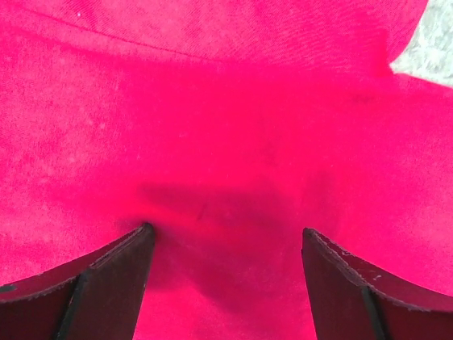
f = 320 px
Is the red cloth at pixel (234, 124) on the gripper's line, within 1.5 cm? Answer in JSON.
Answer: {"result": false}
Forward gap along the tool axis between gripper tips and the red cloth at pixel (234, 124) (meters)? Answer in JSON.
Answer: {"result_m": 0.036}
